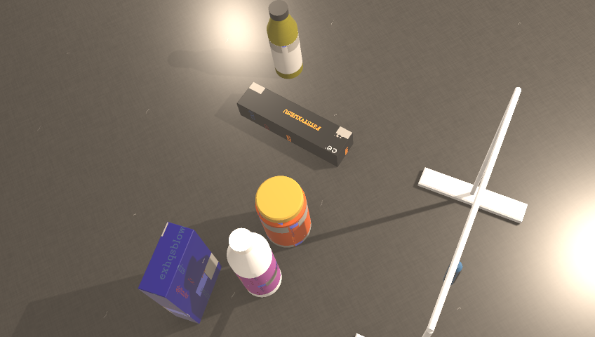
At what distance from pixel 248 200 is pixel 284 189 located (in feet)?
0.469

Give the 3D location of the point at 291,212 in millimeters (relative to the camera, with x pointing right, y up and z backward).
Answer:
(-8, -59, -798)

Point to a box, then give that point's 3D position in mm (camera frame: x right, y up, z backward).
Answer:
(295, 123), at (-3, 71, -947)

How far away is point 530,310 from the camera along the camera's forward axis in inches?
32.68

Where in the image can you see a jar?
(283, 211)

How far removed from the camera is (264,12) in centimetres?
109.9

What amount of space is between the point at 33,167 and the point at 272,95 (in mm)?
424

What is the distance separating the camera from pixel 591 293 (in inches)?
32.77

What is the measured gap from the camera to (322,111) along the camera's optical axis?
0.998 metres

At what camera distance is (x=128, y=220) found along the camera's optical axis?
37.25 inches

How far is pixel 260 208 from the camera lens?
80.5 centimetres

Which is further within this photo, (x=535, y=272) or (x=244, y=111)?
(x=244, y=111)

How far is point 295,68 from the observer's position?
1.009 metres

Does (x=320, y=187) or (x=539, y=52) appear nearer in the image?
(x=320, y=187)

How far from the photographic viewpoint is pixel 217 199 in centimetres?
94.8

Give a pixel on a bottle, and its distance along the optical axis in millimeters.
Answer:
(253, 262), 748 millimeters

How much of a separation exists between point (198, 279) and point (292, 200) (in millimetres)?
167

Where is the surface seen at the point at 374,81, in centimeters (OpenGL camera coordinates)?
(13.1, 14.9, -101.4)

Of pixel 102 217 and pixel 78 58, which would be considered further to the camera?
pixel 78 58

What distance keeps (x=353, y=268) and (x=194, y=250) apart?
9.72 inches
